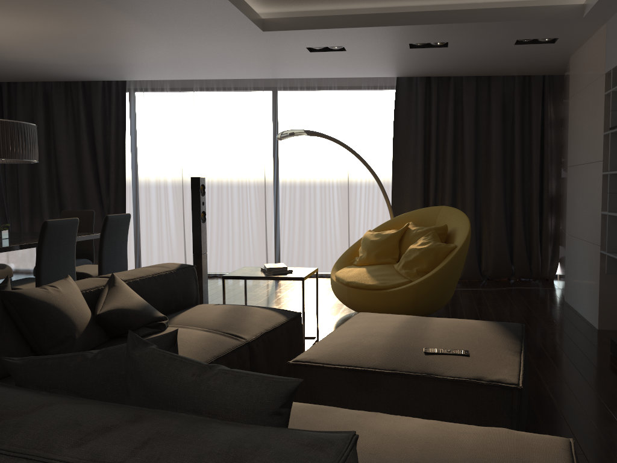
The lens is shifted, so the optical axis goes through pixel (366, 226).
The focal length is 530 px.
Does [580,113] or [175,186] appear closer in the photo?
[580,113]

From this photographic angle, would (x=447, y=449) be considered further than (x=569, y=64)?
No

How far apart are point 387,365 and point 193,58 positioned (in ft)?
13.9

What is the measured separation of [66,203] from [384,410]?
6115 millimetres

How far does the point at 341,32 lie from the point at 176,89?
10.9ft

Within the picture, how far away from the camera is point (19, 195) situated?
680 centimetres

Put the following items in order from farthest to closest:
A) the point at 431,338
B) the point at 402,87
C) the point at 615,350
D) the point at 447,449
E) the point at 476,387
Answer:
the point at 402,87, the point at 615,350, the point at 431,338, the point at 476,387, the point at 447,449

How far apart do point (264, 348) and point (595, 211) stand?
3.07 meters

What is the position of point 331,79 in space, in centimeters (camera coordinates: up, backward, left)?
(188, -682, 46)

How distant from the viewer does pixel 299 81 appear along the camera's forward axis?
6.87m

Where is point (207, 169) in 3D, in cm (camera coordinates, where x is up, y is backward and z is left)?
(75, -701, 211)

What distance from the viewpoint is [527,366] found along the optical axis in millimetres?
2695

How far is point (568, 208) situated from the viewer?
542 cm

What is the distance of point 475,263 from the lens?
6.64m

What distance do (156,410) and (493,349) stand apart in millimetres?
1695

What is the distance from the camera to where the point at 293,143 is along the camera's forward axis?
6891 millimetres

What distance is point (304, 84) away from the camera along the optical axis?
6.85 meters

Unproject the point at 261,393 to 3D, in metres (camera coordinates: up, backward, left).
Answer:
(-0.40, -1.25, 0.25)

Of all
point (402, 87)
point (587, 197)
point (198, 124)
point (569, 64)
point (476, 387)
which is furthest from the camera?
point (198, 124)

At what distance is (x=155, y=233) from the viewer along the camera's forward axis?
7062mm

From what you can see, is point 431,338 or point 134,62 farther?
point 134,62

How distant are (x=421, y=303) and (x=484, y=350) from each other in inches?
70.6

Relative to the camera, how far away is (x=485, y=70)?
600 centimetres
